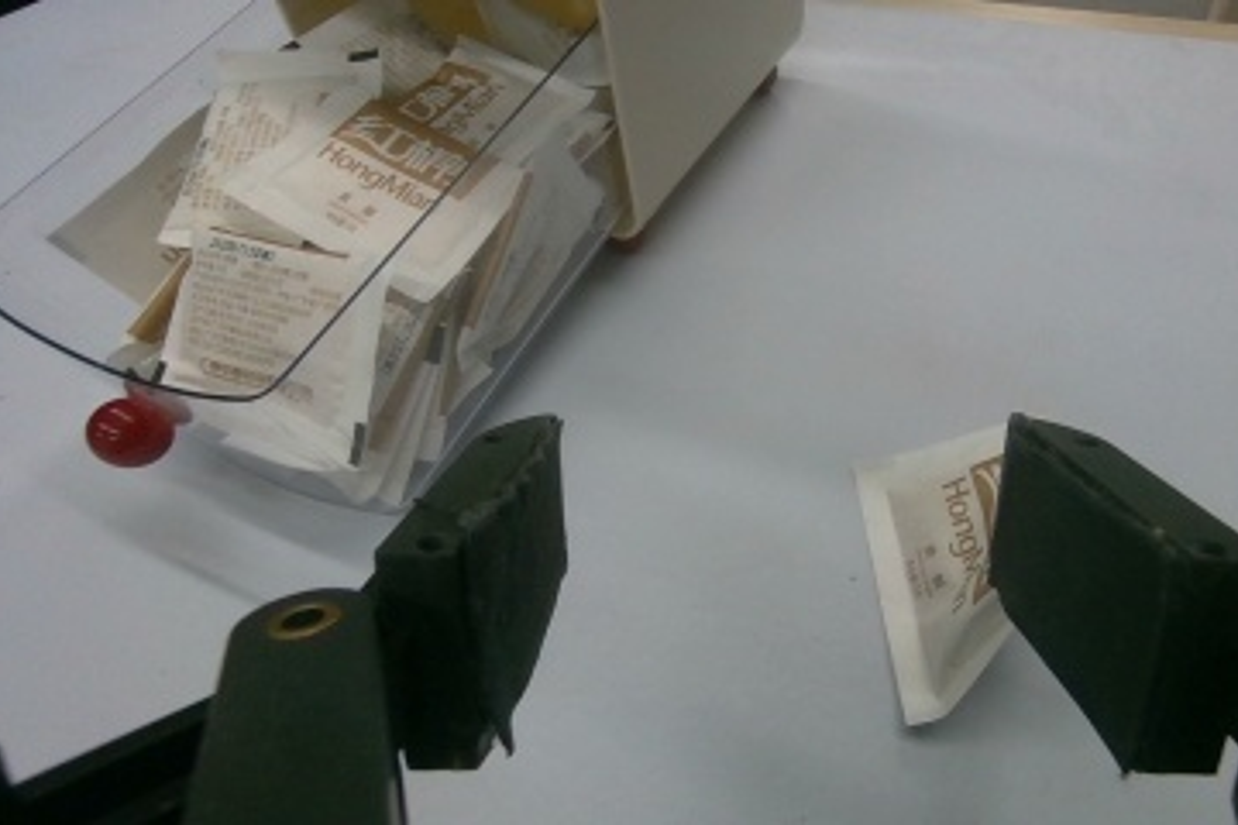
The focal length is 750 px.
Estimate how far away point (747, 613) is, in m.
0.173
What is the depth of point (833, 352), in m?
0.226
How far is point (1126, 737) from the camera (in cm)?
7.2
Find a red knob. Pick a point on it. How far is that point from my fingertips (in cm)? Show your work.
Where the fingertips would meet: pixel (769, 455), depth ≈ 11.2 cm
Red knob: pixel (128, 427), depth ≈ 17.7 cm
Ahead = object depth − fingertip depth = 17.7 − 11.2 = 6.5 cm
Right of the fingertips ≈ -14.8 cm
Down from the fingertips ≈ -0.3 cm
Total distance = √(ahead² + right² + down²) = √(6.5² + (-14.8)² + (-0.3)²) = 16.2 cm
